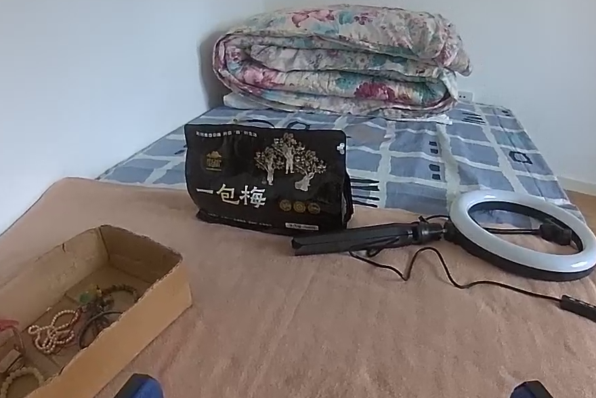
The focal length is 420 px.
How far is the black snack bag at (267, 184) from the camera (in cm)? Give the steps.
True size ~ 14.3 cm
Edges: (265, 230), (271, 127)
Apparent size = sqrt((271 - 265)**2 + (230 - 127)**2) = 103 px
Distance = focal length * true size / apparent size = 420 * 14.3 / 103 = 58.3 cm
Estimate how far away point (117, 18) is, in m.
0.74
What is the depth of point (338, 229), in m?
0.56
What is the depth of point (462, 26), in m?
1.37
